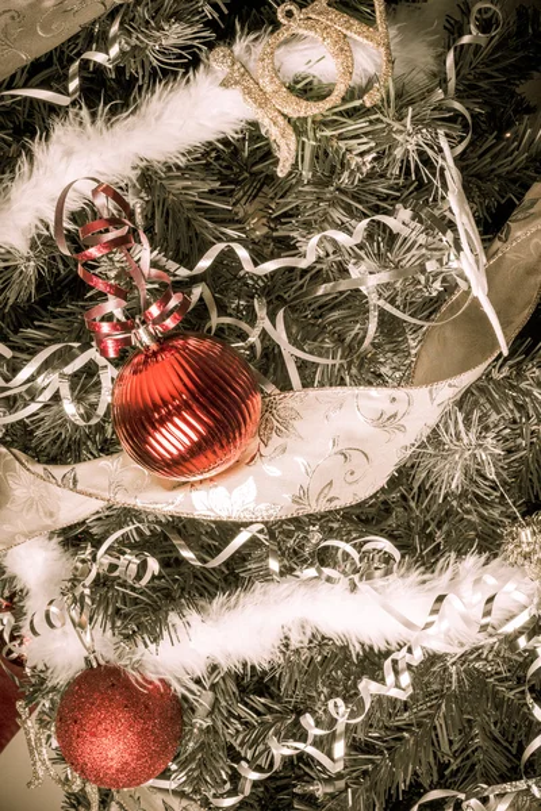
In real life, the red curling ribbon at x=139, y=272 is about 3.2 inches long.
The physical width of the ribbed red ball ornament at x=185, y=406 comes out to 2.7 inches.
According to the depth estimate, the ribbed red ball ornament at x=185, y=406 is 20.9 inches from the camera.
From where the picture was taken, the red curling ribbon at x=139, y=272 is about 21.3 inches away.
